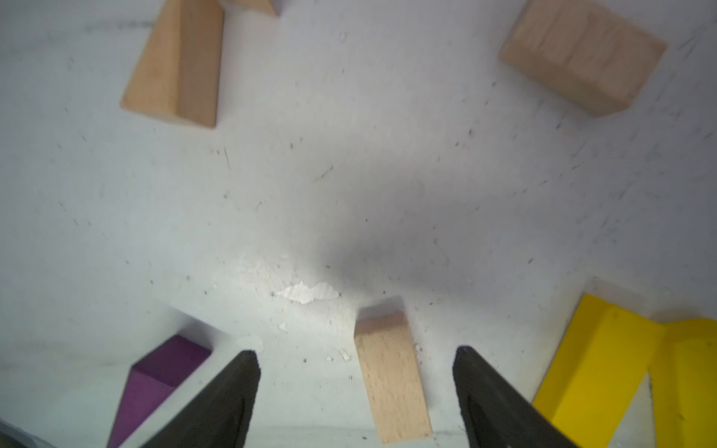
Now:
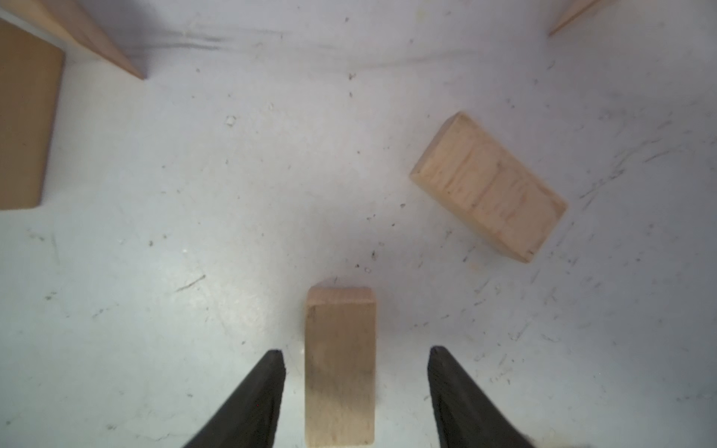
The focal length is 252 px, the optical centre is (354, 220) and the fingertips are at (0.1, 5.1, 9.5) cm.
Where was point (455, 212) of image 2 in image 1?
[545, 82]
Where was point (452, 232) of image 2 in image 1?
[543, 102]
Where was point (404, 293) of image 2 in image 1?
[502, 164]
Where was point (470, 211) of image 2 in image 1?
[565, 66]
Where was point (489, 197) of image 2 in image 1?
[582, 49]
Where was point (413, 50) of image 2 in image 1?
out of view
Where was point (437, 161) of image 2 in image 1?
[529, 25]
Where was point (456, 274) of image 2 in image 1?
[550, 141]
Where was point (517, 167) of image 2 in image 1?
[609, 16]
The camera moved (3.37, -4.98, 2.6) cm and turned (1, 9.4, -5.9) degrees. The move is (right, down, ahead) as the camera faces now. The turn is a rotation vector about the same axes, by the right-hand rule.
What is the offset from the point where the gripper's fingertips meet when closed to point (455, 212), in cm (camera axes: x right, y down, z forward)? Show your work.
Same point in image 1: (545, 82)
Lens distortion: small, but non-square pixels can throw off triangulation
Estimated depth ≈ 11.0 cm
Right of the camera = (x − centre x) × depth / focal length = (455 − 354) × 11.0 / 252 = 4.4 cm
Down from the camera = (y − centre y) × depth / focal length = (212 − 220) × 11.0 / 252 = -0.3 cm
Offset = (right, down, depth) − fingertips = (4.4, -0.3, 11.0) − (0.1, 5.1, 9.5) = (4.3, -5.4, 1.5) cm
If I closed now, would that point be between the fingertips? no
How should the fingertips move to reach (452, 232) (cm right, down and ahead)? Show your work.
Same point in image 1: (543, 102)
Lens distortion: small, but non-square pixels can throw off triangulation
Estimated depth ≈ 11.6 cm
Right of the camera = (x − centre x) × depth / focal length = (452 − 354) × 11.6 / 252 = 4.5 cm
Down from the camera = (y − centre y) × depth / focal length = (232 − 220) × 11.6 / 252 = 0.6 cm
Offset = (right, down, depth) − fingertips = (4.5, 0.6, 11.6) − (0.1, 5.1, 9.5) = (4.4, -4.5, 2.1) cm
If I closed now, would that point be between the fingertips? no
